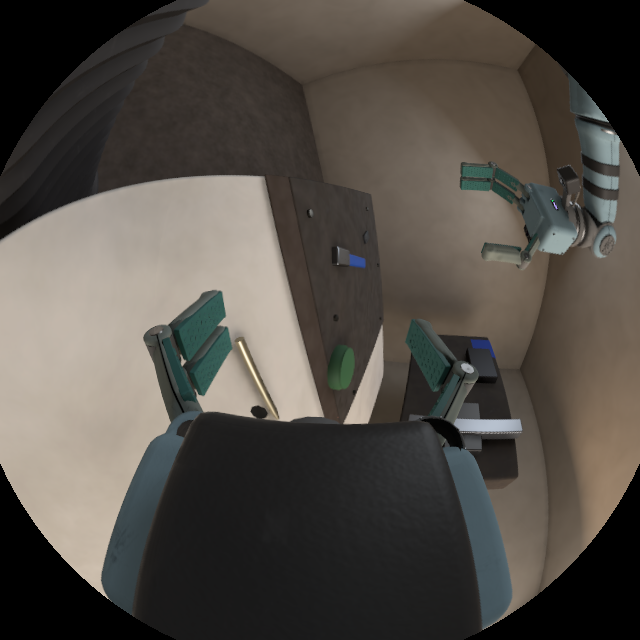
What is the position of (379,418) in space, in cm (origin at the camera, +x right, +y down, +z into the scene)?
(64.7, 107.1, 206.6)

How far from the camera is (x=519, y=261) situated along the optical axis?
14.6cm

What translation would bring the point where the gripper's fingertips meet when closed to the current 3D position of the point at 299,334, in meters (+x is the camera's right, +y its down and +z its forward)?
(-0.034, 0.021, 0.227)

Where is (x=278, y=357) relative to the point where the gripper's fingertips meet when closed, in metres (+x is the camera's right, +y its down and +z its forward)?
(-0.061, 0.052, 0.176)

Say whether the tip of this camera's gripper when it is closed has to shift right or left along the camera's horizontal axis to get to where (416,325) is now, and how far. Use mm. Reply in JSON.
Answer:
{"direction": "right", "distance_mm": 61}

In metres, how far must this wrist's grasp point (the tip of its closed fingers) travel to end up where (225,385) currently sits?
0.154

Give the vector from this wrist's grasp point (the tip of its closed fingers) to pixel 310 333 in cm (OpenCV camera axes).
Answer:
(-1.6, 2.1, 24.9)

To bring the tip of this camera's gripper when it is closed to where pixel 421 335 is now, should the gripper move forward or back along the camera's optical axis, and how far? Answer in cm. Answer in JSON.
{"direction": "back", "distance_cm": 1.8}

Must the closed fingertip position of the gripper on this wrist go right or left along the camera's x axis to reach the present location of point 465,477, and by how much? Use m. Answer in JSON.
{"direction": "right", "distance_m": 0.033}

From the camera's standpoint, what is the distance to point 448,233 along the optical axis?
1763 millimetres

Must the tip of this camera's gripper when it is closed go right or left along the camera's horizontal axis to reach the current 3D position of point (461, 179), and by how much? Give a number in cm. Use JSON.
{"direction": "right", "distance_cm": 20.0}

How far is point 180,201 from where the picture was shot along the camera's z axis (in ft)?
0.486

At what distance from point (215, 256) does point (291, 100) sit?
2418 millimetres

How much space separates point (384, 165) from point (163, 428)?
2.415 m

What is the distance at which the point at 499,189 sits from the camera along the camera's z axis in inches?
7.09

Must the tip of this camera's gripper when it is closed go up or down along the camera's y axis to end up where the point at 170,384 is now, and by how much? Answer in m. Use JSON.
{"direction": "down", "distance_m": 0.017}

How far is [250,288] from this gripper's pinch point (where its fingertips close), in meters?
0.151

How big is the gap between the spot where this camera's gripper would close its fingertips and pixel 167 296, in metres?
0.138

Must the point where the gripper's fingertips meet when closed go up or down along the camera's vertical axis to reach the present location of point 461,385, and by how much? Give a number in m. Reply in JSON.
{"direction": "down", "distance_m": 0.025}

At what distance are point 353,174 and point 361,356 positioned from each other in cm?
204.2
